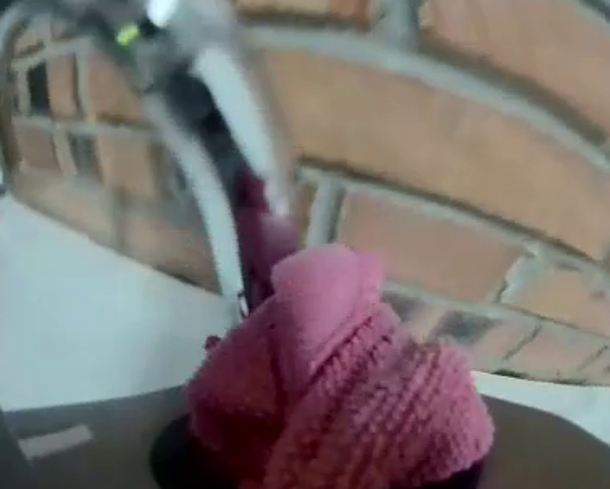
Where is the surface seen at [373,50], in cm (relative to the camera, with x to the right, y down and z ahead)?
(2.6, -7.6, 7.8)

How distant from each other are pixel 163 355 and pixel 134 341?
0.103 ft

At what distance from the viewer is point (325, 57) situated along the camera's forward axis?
0.084 meters

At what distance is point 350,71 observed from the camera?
8.5 centimetres

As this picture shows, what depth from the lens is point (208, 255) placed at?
0.176 meters

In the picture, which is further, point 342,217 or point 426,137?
point 342,217

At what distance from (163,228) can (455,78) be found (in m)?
0.199

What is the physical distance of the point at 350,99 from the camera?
0.092 meters

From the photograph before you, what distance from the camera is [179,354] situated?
0.181 m

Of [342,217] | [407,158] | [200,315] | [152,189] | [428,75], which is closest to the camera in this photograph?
[428,75]

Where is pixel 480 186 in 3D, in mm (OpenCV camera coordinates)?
(81, -28, 97)

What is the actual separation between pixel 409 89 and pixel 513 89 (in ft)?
0.146

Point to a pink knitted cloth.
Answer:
[330,412]

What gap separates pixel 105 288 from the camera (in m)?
0.202

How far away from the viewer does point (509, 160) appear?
0.280 feet

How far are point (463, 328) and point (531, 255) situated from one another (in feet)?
0.243

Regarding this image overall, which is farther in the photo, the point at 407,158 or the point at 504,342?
the point at 504,342

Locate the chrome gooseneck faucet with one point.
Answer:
(168,33)

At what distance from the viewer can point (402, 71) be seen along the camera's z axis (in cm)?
8.0
